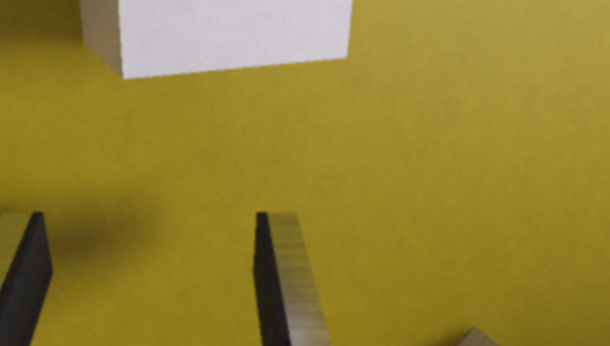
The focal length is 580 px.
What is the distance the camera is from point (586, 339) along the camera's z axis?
0.277m

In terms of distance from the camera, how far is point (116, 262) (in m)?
0.140

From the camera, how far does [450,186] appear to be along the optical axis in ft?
0.635

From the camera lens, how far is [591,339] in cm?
27.9

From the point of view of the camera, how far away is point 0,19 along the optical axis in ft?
0.349

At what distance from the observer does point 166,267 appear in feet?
0.487
